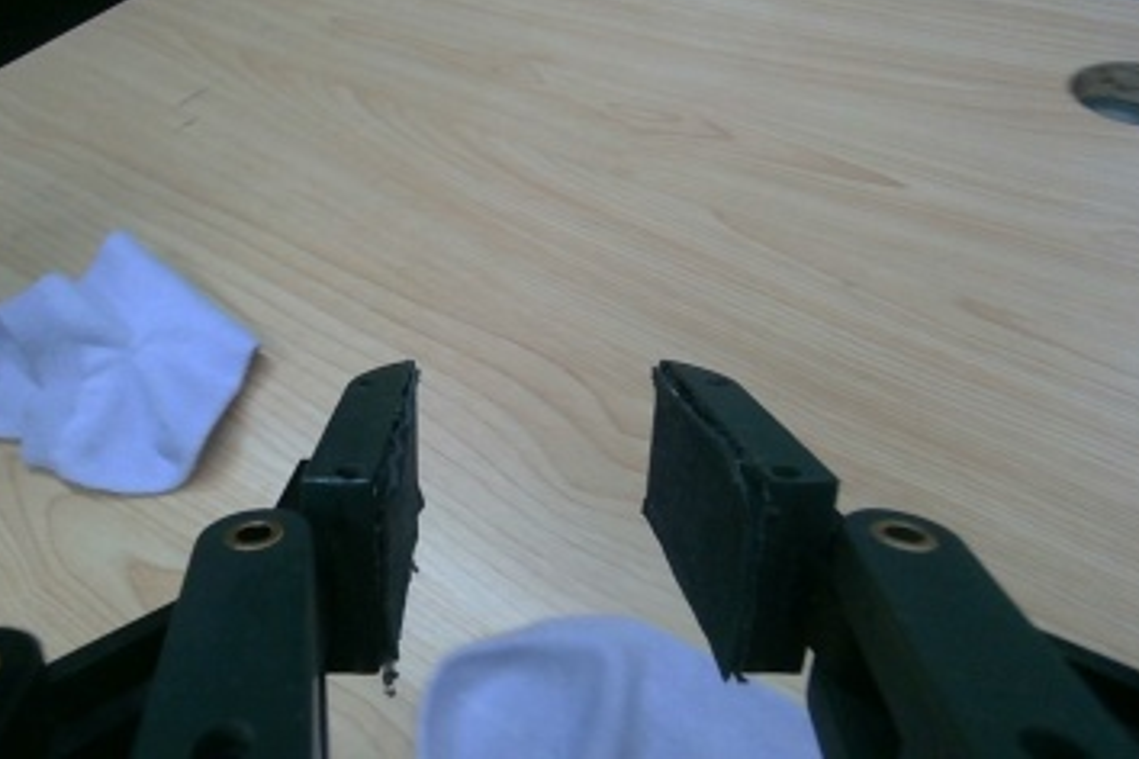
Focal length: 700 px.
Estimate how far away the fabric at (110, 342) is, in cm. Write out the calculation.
Real size ≈ 8.5 cm
Opposite edges: (40, 467), (158, 260)
Size in the image = √((158 − 40)² + (467 − 260)²) = 238 px
Depth = focal length × real size ÷ size in the image = 700 × 8.5 ÷ 238 = 25.0 cm
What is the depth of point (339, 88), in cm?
36.6
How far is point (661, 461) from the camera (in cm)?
9.7
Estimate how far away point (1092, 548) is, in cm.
18.2
